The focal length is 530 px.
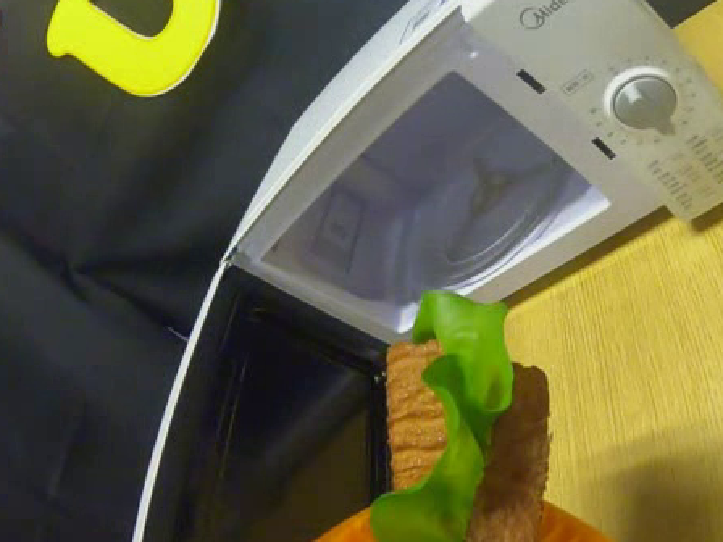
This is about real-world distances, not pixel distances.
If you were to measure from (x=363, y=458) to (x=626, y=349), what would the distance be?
22.5 cm

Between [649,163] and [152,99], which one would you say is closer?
[649,163]

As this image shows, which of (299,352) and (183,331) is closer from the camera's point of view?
(299,352)

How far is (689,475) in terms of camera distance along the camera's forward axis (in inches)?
8.98

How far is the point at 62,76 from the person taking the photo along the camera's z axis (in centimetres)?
72.7

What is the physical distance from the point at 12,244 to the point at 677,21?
4.346ft

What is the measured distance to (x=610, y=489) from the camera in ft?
0.88

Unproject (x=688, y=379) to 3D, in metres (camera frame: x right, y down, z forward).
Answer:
(0.196, 0.076, 0.264)

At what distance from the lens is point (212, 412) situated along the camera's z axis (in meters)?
0.34

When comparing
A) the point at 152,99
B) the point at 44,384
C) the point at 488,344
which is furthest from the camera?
the point at 44,384

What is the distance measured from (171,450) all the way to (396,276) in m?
0.32

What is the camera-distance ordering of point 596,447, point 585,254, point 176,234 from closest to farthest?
point 596,447 → point 585,254 → point 176,234

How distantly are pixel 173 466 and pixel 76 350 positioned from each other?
1.05 meters

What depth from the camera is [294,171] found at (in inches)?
14.29

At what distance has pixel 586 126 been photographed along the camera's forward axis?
306mm

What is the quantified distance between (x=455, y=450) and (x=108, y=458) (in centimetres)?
137.0

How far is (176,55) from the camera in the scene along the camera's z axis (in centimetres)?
66.1

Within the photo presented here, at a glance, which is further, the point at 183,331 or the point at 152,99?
the point at 183,331

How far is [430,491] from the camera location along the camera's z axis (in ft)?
0.32

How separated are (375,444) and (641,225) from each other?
29.9 centimetres

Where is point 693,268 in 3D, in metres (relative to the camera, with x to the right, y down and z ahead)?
(0.225, -0.003, 0.303)

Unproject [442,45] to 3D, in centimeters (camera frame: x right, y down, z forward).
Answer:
(4.2, -14.9, 27.4)

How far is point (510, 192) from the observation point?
47.3 cm
